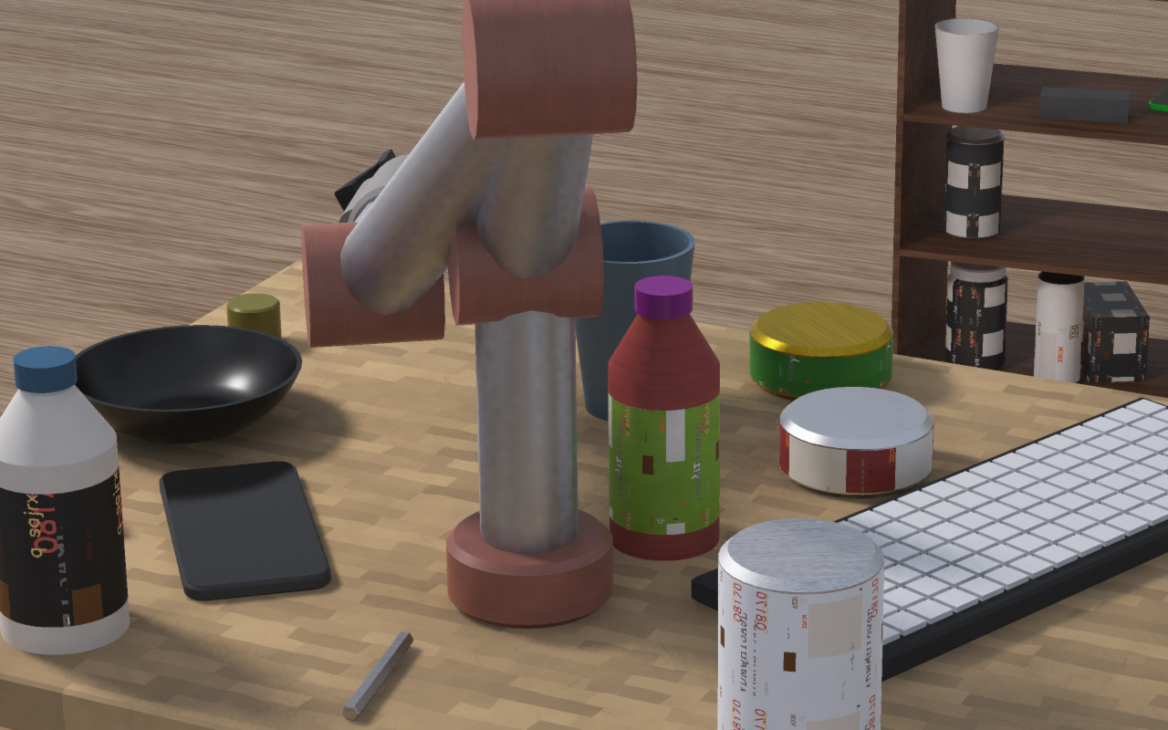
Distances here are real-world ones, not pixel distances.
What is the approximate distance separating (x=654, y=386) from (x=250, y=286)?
2974 millimetres

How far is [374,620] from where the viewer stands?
5.314 feet

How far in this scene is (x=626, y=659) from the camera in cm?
157.6

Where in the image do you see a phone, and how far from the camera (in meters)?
(243,531), 1.704 meters

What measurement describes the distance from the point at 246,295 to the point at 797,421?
0.40m

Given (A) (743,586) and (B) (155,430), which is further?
(B) (155,430)

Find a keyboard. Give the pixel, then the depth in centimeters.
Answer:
(1014,532), 167.0 centimeters

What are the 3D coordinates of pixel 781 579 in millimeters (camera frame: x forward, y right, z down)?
(1403, 86, 94)

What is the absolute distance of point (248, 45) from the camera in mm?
5752

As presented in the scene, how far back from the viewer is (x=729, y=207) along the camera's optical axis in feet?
15.99

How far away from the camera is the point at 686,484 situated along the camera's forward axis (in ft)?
5.47

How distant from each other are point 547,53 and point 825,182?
3613 mm

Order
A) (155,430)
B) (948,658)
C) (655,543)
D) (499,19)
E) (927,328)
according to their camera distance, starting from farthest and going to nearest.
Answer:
1. (927,328)
2. (155,430)
3. (655,543)
4. (948,658)
5. (499,19)

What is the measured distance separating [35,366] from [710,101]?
3.89 m

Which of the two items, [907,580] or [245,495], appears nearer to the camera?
[907,580]

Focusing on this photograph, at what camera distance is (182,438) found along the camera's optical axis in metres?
1.82

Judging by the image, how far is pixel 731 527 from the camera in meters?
1.72

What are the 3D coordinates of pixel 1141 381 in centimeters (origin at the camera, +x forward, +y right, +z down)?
(373.5, 64.9, 2.0)

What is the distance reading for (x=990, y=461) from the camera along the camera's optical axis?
69.49 inches
